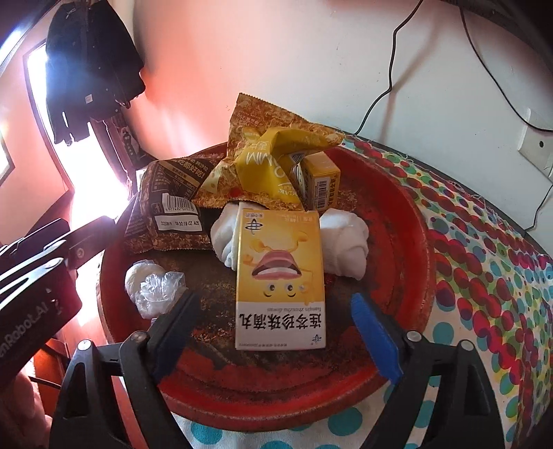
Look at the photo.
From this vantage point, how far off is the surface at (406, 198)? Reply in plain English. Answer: The surface at (406, 198) has a depth from the camera of 18 cm.
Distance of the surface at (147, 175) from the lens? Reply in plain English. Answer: In camera coordinates, the surface at (147, 175) has a depth of 17 cm.
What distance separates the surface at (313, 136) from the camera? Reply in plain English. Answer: The z-distance from the camera to the surface at (313, 136) is 17 cm.
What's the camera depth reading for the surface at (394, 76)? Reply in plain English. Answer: From the viewpoint of this photo, the surface at (394, 76) is 24 cm away.
